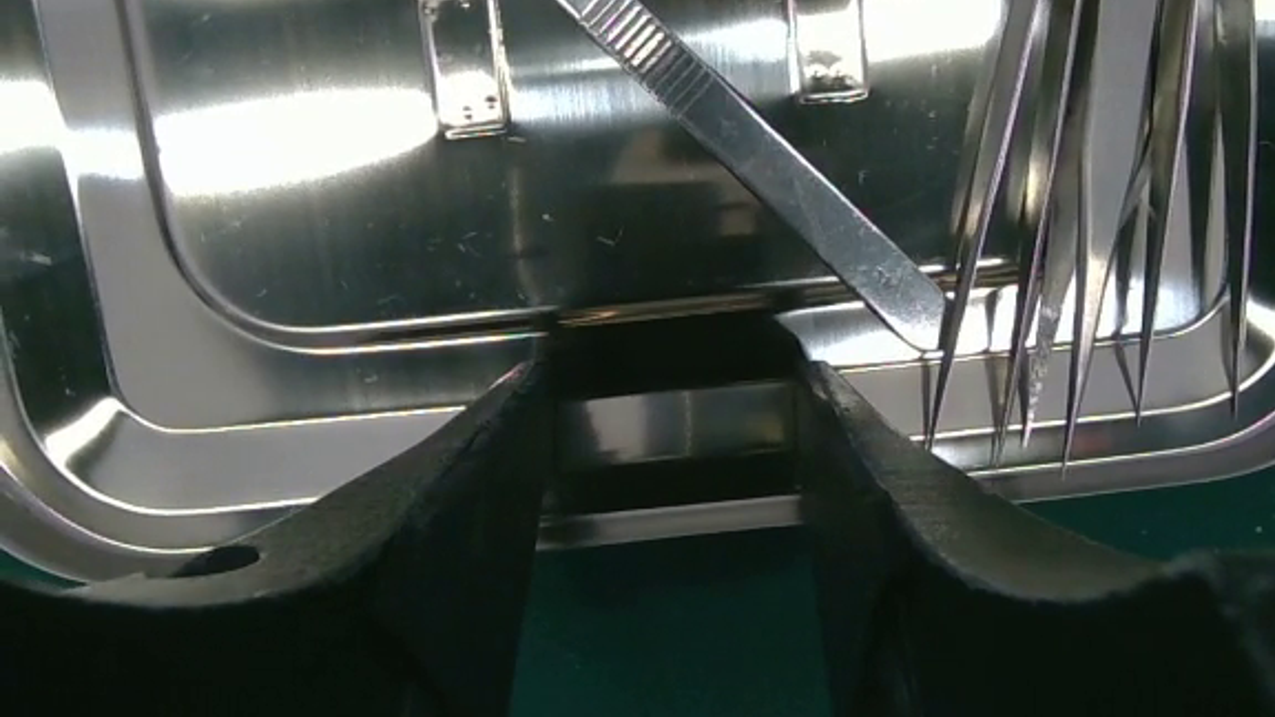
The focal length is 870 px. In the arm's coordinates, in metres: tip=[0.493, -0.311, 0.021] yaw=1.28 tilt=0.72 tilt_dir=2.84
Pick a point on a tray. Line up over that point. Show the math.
Tray: at (322, 164)
Going straight down, the gripper lands at: (675, 375)
Gap right in the picture ≈ -0.060 m
Gap up in the picture ≈ 0.035 m
Picture right, in the arm's axes = (cos(yaw), sin(yaw)) = (cos(1.28), sin(1.28)) = (0.287, 0.958)
Picture up, in the arm's axes = (-sin(yaw), cos(yaw)) = (-0.958, 0.287)
Move = gap right * picture right + gap up * picture up = -0.060 * (0.287, 0.958) + 0.035 * (-0.958, 0.287) = (-0.051, -0.047) m
Target = tip + move = (0.493, -0.311) + (-0.051, -0.047) = (0.442, -0.358) m
Distance to move = sqrt((-0.051)^2 + (-0.047)^2) = 0.069 m
Lined up already (within 0.02 m)? 0.069 >= 0.02, so no
